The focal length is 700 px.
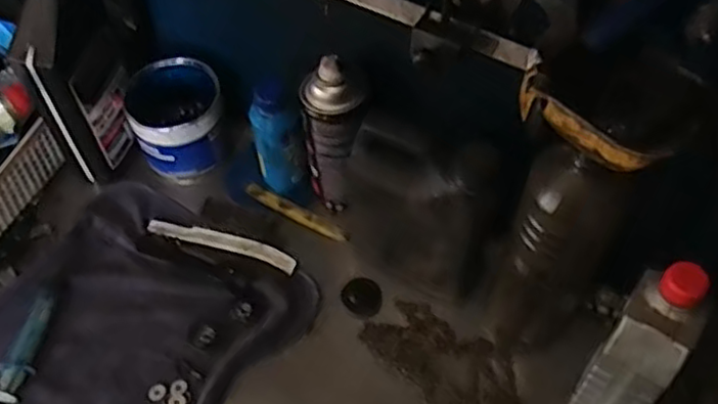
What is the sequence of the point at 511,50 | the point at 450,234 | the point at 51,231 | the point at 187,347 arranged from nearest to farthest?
the point at 511,50, the point at 450,234, the point at 187,347, the point at 51,231

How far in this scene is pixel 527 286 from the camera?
570 millimetres

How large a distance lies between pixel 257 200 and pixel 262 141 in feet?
0.271

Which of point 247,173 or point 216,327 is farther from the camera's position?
point 247,173

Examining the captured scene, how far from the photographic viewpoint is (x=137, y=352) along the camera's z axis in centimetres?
64.6

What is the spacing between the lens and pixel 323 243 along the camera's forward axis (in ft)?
2.366

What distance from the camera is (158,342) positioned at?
0.653 meters

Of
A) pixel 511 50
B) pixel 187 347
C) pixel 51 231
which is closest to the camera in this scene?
pixel 511 50

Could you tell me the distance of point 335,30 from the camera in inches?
24.06

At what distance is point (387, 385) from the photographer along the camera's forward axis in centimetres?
62.5

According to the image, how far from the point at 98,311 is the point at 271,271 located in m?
0.169

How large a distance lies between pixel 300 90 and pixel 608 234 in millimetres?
297

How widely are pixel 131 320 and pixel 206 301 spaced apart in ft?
0.234

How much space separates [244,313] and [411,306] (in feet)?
0.528

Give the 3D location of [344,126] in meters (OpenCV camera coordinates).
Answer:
(-0.014, -0.070, 0.644)

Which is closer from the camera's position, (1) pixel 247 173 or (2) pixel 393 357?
(2) pixel 393 357

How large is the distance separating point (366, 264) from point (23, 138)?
376 mm

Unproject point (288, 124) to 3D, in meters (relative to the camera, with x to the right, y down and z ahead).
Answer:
(-0.067, -0.075, 0.669)

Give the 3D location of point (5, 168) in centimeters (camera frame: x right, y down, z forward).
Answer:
(-35.5, -3.4, 70.4)

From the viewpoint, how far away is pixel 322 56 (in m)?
0.620

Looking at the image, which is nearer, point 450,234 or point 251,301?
point 450,234

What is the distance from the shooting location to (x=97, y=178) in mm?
787

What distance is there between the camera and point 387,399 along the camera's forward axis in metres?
0.617
